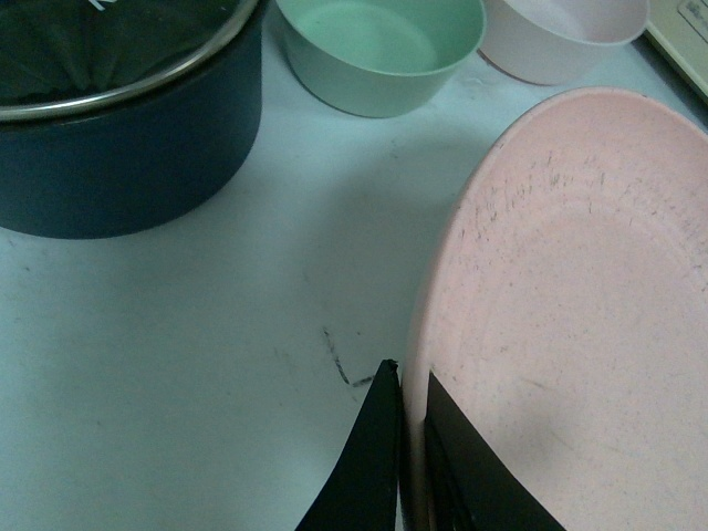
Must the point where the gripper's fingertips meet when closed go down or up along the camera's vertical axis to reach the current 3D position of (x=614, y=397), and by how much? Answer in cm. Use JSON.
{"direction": "down", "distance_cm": 2.2}

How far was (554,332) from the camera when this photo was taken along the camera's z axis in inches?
5.77

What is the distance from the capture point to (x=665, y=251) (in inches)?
7.33

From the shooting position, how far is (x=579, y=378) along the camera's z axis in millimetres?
146

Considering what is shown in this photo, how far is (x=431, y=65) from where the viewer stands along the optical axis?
11.07 inches

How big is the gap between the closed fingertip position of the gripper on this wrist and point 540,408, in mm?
64

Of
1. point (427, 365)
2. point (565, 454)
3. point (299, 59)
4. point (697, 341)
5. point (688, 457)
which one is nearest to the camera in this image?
point (427, 365)

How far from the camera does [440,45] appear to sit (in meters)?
0.277

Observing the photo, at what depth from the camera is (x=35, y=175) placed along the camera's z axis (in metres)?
0.147

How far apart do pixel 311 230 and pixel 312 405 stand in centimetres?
8.7

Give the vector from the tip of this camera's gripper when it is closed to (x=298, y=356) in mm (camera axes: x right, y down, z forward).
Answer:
(-34, 17, 97)

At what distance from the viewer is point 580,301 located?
156 millimetres

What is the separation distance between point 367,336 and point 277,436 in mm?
60

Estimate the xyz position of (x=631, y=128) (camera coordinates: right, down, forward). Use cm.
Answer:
(10.2, -5.3, 16.1)

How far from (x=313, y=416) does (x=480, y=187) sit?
0.129 m

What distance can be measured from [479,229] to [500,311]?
0.026 m

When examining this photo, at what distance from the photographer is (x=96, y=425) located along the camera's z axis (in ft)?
0.565

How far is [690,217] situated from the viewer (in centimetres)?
18.7

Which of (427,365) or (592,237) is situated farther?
(592,237)

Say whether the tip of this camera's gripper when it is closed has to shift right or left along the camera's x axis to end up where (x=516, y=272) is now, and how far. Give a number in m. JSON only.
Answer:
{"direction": "right", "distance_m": 0.045}

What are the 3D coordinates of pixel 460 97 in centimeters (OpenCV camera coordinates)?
(7.0, -11.3, 28.6)

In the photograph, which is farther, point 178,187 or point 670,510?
point 178,187

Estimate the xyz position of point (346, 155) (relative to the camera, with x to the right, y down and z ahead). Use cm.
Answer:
(-0.4, -6.6, 25.0)

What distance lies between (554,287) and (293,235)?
0.125 metres

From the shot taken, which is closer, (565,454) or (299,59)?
(565,454)

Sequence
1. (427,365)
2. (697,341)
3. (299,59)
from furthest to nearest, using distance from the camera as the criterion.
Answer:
(299,59)
(697,341)
(427,365)

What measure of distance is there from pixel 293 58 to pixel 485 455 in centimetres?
24.0
